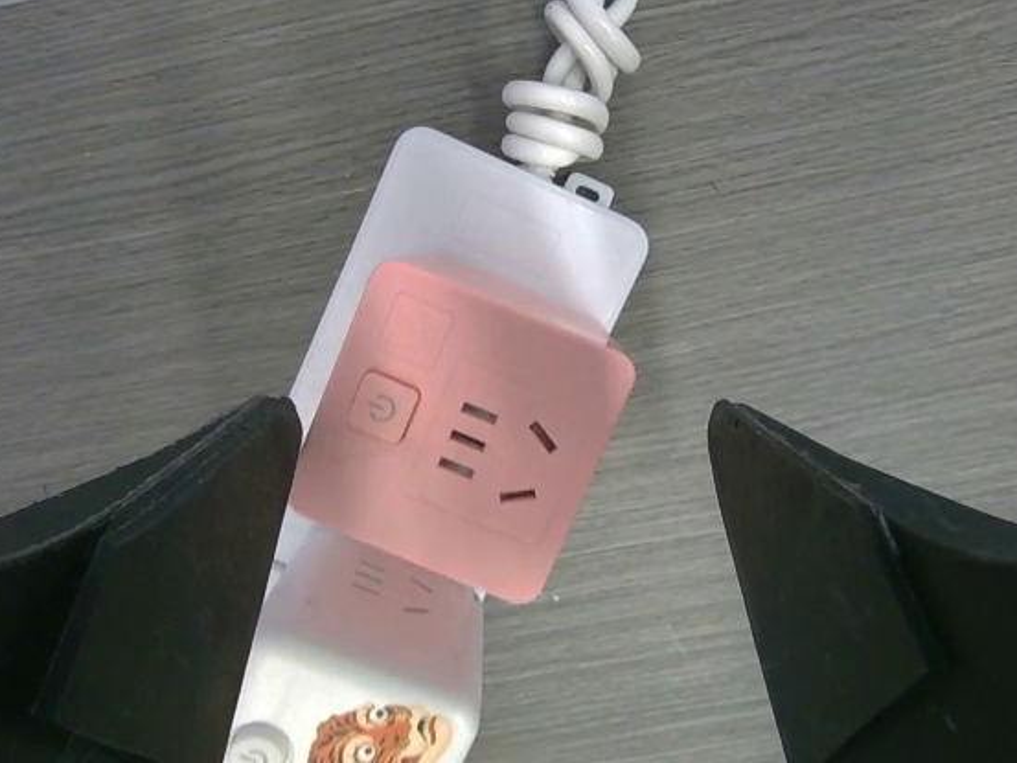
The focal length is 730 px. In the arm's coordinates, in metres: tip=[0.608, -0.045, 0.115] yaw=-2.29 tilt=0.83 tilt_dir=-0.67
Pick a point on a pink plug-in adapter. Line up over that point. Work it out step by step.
Pink plug-in adapter: at (473, 399)
Spot straight below the gripper: (502, 414)
Error right in the image ≈ -0.007 m
Error up in the image ≈ 0.003 m
Image right, in the arm's axes = (cos(yaw), sin(yaw)) = (cos(-2.29), sin(-2.29)) = (-0.659, -0.752)
Image up, in the arm's axes = (-sin(yaw), cos(yaw)) = (0.752, -0.659)
Move = error right * image right + error up * image up = -0.007 * (-0.659, -0.752) + 0.003 * (0.752, -0.659) = (0.007, 0.003) m
New position = tip + move = (0.608, -0.045) + (0.007, 0.003) = (0.615, -0.042) m
Length of the move = sqrt(0.007^2 + 0.003^2) = 0.008 m
Lined up to begin with (within 0.02 m)? 0.008 < 0.02, so yes
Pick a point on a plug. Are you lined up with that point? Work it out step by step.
Plug: at (366, 648)
Spot straight below the gripper: (502, 414)
Error right in the image ≈ -0.031 m
Error up in the image ≈ -0.054 m
Image right, in the arm's axes = (cos(yaw), sin(yaw)) = (cos(-2.29), sin(-2.29)) = (-0.659, -0.752)
Image up, in the arm's axes = (-sin(yaw), cos(yaw)) = (0.752, -0.659)
Move = error right * image right + error up * image up = -0.031 * (-0.659, -0.752) + (-0.054) * (0.752, -0.659) = (-0.020, 0.059) m
New position = tip + move = (0.608, -0.045) + (-0.020, 0.059) = (0.588, 0.014) m
Length of the move = sqrt((-0.020)^2 + 0.059^2) = 0.062 m
Lined up (within 0.02 m)? 0.062 >= 0.02, so no
